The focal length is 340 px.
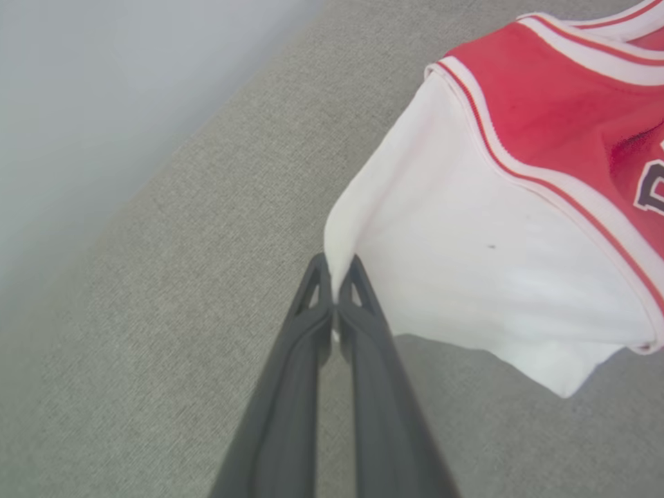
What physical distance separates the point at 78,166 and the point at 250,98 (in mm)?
212

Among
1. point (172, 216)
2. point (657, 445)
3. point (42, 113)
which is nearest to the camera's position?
point (657, 445)

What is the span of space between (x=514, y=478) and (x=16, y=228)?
1.496 feet

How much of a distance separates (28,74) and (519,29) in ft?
1.166

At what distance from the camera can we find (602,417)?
156mm

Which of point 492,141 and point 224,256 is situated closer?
point 492,141

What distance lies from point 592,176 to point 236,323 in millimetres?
197

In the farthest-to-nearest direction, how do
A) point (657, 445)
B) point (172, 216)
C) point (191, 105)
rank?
1. point (191, 105)
2. point (172, 216)
3. point (657, 445)

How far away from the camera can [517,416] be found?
0.162 meters

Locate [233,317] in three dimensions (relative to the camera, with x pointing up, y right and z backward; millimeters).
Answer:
(-41, -58, -203)

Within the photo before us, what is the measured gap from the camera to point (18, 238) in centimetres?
34.1

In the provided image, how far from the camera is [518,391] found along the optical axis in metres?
0.165

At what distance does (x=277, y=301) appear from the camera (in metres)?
0.199

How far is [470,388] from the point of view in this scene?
0.554ft

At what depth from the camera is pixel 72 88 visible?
0.290m

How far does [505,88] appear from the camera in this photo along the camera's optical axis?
15.8cm

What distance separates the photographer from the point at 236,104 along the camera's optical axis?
25.7 cm

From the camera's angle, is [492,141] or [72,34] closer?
[492,141]

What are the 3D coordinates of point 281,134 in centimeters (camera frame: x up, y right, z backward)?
(8.0, -3.6, -23.6)

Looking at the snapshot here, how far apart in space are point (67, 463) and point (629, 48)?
1.304 ft

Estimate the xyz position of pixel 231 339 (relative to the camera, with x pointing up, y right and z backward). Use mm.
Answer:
(-53, -59, -199)

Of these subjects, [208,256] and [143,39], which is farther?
[143,39]

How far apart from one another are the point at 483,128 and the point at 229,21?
12.83 inches
